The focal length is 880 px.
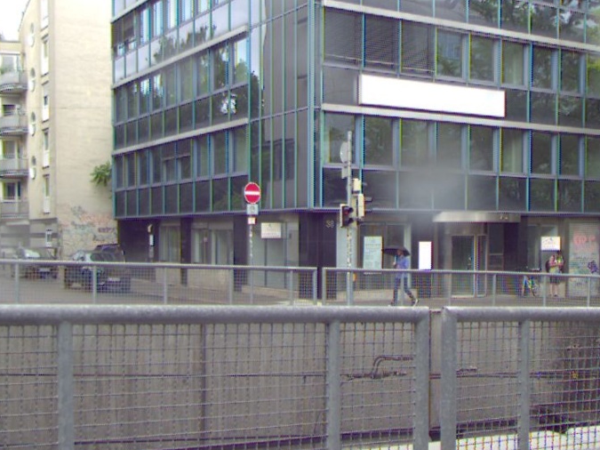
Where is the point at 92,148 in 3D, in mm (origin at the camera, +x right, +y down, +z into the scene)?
(-12776, -4519, 53816)

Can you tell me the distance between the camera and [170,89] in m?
36.1

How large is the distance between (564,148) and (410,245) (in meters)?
10.8

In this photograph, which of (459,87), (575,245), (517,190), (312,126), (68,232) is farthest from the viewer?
(68,232)

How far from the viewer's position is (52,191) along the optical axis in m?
52.5

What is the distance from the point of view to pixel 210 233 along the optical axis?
3489 cm

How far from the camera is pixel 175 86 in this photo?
36071 millimetres

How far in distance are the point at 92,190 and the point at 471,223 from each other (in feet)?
96.0

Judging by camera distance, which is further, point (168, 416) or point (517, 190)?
point (517, 190)

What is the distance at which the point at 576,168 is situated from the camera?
3449cm

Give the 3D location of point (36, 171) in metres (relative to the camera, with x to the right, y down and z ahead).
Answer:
(-16.93, -3.31, 55.66)

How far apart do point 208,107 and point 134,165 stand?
770 centimetres

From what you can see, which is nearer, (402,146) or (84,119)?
(402,146)

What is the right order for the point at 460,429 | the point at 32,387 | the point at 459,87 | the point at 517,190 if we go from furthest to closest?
the point at 517,190
the point at 459,87
the point at 460,429
the point at 32,387

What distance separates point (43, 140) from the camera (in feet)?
181

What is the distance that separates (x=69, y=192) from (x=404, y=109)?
29541mm

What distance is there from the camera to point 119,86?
41387mm

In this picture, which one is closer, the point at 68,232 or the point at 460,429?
the point at 460,429

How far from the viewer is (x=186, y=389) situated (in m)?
11.6

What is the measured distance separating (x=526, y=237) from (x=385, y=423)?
23944 mm

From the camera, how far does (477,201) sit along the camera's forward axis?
103 ft

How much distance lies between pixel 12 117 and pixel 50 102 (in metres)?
6.60

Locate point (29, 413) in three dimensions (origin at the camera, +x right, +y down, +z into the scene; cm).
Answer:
(-331, 221, 1052)
